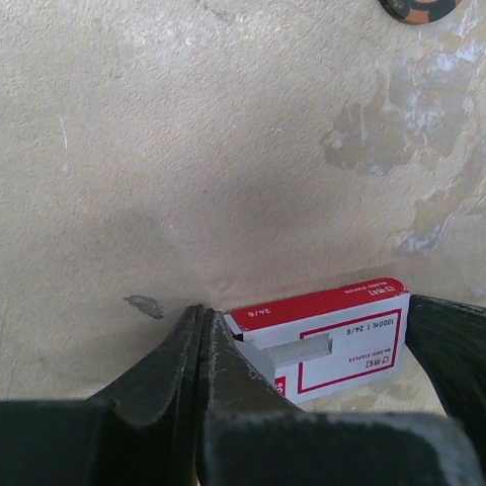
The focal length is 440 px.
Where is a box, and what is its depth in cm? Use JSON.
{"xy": [323, 338], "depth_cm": 15.4}
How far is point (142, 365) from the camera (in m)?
0.10
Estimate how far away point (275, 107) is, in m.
0.14
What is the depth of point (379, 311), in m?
0.16
